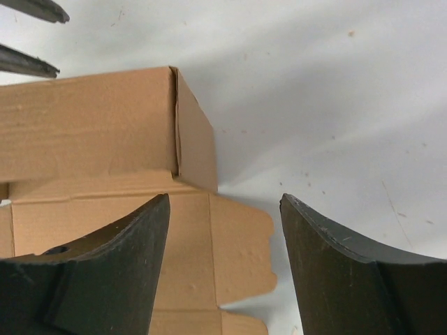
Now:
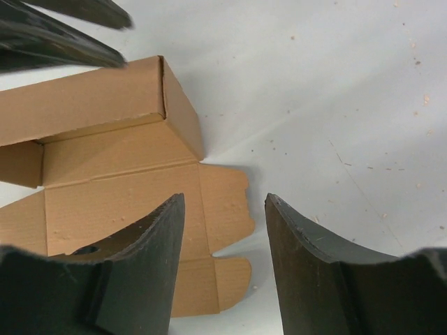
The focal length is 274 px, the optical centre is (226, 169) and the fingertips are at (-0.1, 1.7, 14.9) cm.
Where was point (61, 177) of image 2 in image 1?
[32, 191]
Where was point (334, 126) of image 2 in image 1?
[390, 163]
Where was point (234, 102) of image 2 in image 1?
[262, 117]
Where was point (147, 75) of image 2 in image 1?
[154, 99]
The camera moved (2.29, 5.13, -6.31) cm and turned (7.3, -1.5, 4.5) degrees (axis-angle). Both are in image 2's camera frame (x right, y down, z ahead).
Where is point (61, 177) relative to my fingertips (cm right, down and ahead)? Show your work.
Same point in image 1: (32, 191)
Lens distortion: small
Corrected for the turn = (32, 191) rotated by (-7.3, 1.5, -4.5) degrees = (42, 241)
Parallax in y = 241 - 177 = 64 px
Pixels from centre = 241 - 169 = 72 px
Depth = (focal length * move down - pixels from centre * move ahead) / parallax = (274 * 5.13 - 72 * (-6.31)) / 64 = (1405.62 - (-454.32)) / 64 = 1859.94 / 64 = 29.1 cm
Right of the camera ≈ -17.8 cm
Down from the camera ≈ 0.9 cm
Offset = (right, down, depth) - fingertips = (-17.8, 0.9, 29.1) - (-0.1, 1.7, 14.9) = (-17.7, -0.8, 14.2) cm
Between the fingers? no
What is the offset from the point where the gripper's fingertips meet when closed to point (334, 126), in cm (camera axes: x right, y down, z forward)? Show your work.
Same point in image 1: (390, 163)
Lens distortion: small
Corrected for the turn = (390, 163) rotated by (-7.3, 1.5, -4.5) degrees = (401, 185)
Parallax in x = 401 - 334 = 67 px
Pixels from centre = 401 - 226 = 175 px
Depth = (focal length * move right - pixels from centre * move ahead) / parallax = (274 * 2.29 - 175 * (-6.31)) / 67 = (627.46 - (-1104.25)) / 67 = 1731.71 / 67 = 25.8 cm
Right of the camera = (x - centre x) * depth / focal length = (334 - 226) * 25.8 / 274 = 10.2 cm
Down from the camera = (y - centre y) * depth / focal length = (126 - 169) * 25.8 / 274 = -4.0 cm
Offset = (right, down, depth) - fingertips = (10.2, -4.0, 25.8) - (-0.1, 1.7, 14.9) = (10.3, -5.7, 10.9) cm
Between the fingers? no
